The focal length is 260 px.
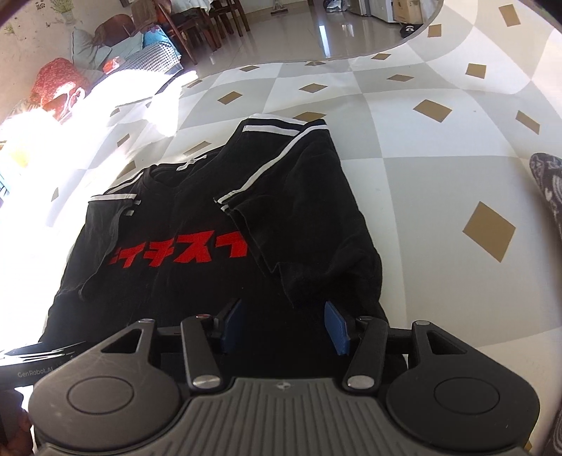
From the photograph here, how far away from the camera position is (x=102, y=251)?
274 millimetres

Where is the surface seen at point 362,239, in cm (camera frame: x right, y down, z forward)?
(5.6, -0.3, 18.0)

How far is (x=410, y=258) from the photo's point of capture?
182 mm

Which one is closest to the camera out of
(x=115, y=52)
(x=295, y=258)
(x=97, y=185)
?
(x=295, y=258)

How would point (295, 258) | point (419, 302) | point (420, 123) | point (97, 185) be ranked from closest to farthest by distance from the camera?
point (419, 302) → point (295, 258) → point (420, 123) → point (97, 185)

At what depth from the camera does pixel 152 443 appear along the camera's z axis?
0.034 metres

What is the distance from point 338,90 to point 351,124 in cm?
18.2

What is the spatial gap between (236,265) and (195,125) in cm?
35.3

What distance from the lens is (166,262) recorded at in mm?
234

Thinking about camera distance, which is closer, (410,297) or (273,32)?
(410,297)

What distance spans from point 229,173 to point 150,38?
207.0 cm

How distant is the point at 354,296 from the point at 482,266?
10.8 centimetres

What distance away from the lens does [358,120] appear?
285mm

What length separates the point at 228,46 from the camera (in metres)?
1.965

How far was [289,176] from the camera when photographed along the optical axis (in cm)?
23.9

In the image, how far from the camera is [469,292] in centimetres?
15.4

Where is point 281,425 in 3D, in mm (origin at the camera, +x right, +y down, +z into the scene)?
(0, 37, 43)

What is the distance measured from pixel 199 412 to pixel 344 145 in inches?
10.83

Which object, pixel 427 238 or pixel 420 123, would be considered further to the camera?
pixel 420 123

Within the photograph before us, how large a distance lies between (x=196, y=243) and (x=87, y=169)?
0.571 meters

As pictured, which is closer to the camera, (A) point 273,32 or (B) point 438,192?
(B) point 438,192

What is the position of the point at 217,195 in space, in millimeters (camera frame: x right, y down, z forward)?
(-67, -49, 259)

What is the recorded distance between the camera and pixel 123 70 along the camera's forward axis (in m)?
1.080
